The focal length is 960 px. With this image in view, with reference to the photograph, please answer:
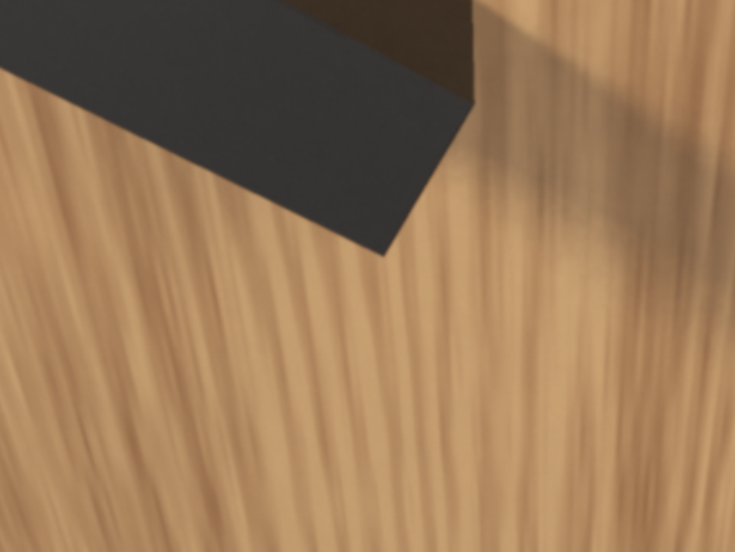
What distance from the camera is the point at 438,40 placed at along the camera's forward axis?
0.22 m

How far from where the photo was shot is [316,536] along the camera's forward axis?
1.248 feet

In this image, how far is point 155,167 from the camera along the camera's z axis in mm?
309

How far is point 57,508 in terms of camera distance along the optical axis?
0.38 meters

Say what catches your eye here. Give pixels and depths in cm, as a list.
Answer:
- box [222,26]: 18.8 cm

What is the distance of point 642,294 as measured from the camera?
31.5 centimetres

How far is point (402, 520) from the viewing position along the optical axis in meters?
0.37

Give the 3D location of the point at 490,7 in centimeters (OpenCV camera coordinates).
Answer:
(3.6, -7.7, 27.5)

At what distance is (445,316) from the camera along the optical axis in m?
0.33

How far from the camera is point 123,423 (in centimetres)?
36.1

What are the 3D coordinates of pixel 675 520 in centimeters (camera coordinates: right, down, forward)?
(11.9, 9.5, 36.1)
